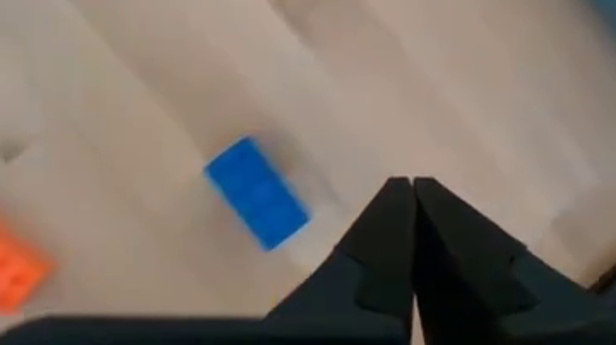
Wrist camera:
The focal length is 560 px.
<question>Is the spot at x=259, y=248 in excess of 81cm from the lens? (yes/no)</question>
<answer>no</answer>
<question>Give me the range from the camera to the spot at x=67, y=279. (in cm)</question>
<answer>35.9cm</answer>
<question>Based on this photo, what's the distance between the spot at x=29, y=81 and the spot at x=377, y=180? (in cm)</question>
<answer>22.2cm</answer>
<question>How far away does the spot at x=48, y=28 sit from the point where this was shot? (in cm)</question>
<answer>34.2cm</answer>
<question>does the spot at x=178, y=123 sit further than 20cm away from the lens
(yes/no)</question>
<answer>yes</answer>
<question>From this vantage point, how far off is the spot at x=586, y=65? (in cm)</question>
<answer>35.2cm</answer>
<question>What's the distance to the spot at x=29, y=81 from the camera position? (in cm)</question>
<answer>34.5cm</answer>
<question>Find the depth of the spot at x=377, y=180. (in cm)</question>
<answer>35.8cm</answer>
